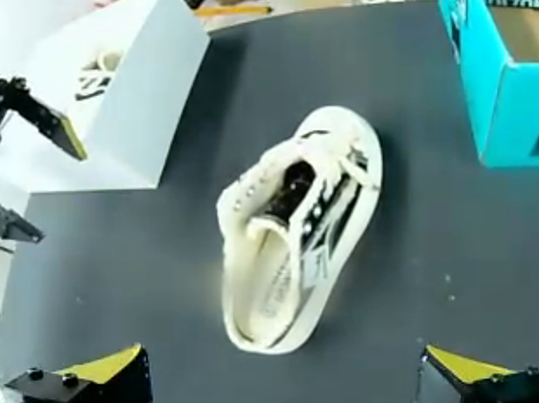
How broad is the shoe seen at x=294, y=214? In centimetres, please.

13.1

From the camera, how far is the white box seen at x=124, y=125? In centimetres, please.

41.6

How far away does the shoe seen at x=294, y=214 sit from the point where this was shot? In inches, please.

11.1

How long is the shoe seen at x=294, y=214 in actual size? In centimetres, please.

24.8

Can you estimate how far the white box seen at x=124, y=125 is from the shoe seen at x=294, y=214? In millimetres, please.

275

